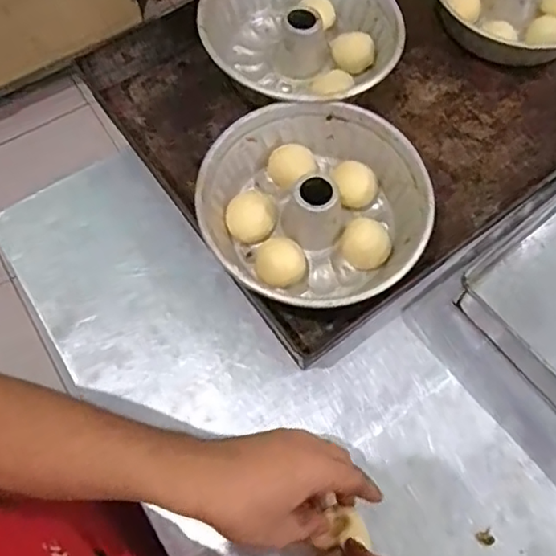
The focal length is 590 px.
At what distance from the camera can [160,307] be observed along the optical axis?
1.939 feet

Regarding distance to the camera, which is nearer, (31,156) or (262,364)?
(262,364)

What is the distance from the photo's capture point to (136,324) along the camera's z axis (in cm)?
58.5

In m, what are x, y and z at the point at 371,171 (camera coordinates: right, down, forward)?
(0.098, -0.112, 0.604)

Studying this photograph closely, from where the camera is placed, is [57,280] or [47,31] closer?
[57,280]

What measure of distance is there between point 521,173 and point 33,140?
1.46 metres

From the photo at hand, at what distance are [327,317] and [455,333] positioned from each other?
4.99 inches

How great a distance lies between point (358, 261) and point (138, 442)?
27.1cm

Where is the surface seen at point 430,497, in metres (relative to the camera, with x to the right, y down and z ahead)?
(0.132, 0.190, 0.514)

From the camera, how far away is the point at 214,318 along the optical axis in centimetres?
58.4

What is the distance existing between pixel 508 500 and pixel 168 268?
383mm

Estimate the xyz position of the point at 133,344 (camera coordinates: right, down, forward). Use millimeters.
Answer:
(-137, 63, 576)

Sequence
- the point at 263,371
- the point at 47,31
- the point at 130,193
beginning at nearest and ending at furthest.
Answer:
1. the point at 263,371
2. the point at 130,193
3. the point at 47,31

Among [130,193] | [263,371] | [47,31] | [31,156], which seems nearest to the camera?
[263,371]

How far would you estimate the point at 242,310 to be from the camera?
0.58 m

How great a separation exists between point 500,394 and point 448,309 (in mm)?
93

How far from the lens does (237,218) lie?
595 mm

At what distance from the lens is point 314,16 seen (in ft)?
2.04

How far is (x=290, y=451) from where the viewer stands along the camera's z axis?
42.2 centimetres

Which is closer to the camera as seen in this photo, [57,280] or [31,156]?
[57,280]

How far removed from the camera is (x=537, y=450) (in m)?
0.53

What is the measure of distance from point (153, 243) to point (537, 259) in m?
0.40

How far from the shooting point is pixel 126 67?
2.194ft
